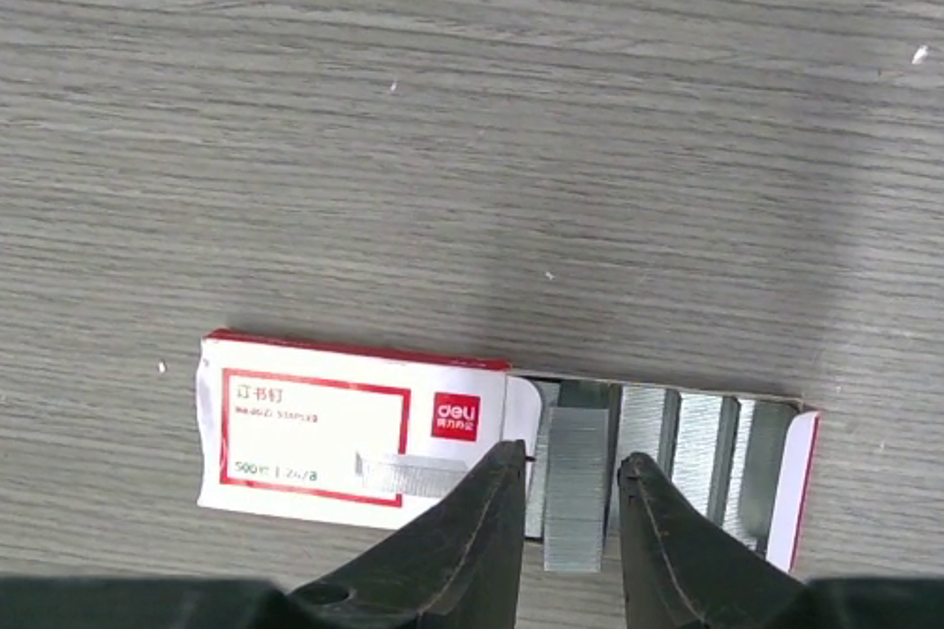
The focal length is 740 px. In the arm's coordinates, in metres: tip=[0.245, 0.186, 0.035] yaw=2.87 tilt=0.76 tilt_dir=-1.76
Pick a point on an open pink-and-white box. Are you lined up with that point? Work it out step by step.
Open pink-and-white box: at (338, 425)
Where the gripper would land if lowered vertically: (571, 461)
Offset right in the image ≈ -0.051 m
Offset up in the image ≈ 0.005 m
Image right, in the arm's axes = (cos(yaw), sin(yaw)) = (cos(2.87), sin(2.87)) = (-0.963, 0.268)
Image up, in the arm's axes = (-sin(yaw), cos(yaw)) = (-0.268, -0.963)
Move = offset right × image right + offset up × image up = -0.051 × (-0.963, 0.268) + 0.005 × (-0.268, -0.963) = (0.048, -0.018) m
Goal = tip + move = (0.245, 0.186) + (0.048, -0.018) = (0.293, 0.168) m
Distance to move = √(0.048² + (-0.018)²) = 0.051 m
Lined up (within 0.02 m)? 0.051 ≥ 0.02, so no
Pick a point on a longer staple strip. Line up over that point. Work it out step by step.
Longer staple strip: at (577, 494)
Where the gripper would land if lowered vertically: (571, 461)
Offset right in the image ≈ 0.001 m
Offset up in the image ≈ -0.007 m
Image right, in the arm's axes = (cos(yaw), sin(yaw)) = (cos(2.87), sin(2.87)) = (-0.963, 0.268)
Image up, in the arm's axes = (-sin(yaw), cos(yaw)) = (-0.268, -0.963)
Move = offset right × image right + offset up × image up = 0.001 × (-0.963, 0.268) + (-0.007) × (-0.268, -0.963) = (0.001, 0.007) m
Goal = tip + move = (0.245, 0.186) + (0.001, 0.007) = (0.246, 0.193) m
Distance to move = √(0.001² + 0.007²) = 0.007 m
Already lined up (within 0.02 m)? 0.007 < 0.02, so yes
